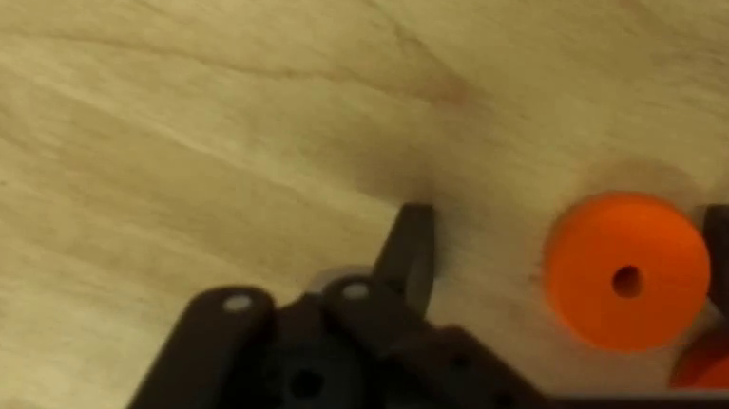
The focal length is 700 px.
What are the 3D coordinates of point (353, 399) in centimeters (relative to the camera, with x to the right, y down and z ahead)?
(-0.2, 3.3, 12.2)

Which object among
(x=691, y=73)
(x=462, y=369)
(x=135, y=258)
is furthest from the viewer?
(x=135, y=258)

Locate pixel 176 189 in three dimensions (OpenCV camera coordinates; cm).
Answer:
(-4.2, -0.4, 16.4)

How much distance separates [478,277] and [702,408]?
2.98 inches

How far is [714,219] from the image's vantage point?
0.501ft

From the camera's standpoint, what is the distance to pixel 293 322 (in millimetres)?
119

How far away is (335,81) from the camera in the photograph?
0.154 meters

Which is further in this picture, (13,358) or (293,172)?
(13,358)

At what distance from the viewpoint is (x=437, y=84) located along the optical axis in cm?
15.2

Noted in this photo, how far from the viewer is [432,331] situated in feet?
0.332

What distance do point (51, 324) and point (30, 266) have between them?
15 mm

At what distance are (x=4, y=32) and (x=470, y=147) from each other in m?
0.104

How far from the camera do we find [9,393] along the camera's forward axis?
184mm

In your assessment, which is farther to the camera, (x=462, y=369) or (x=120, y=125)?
(x=120, y=125)

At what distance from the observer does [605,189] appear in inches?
6.10

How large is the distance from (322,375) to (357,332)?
1.1 cm

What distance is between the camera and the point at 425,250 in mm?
146

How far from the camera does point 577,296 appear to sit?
0.153 meters

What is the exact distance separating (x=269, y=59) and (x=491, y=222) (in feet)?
0.204

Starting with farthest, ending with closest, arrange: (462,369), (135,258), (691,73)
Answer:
(135,258) → (691,73) → (462,369)

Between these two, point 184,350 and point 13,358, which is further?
point 13,358

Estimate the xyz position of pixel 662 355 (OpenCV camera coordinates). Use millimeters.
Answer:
(72, 37, 165)
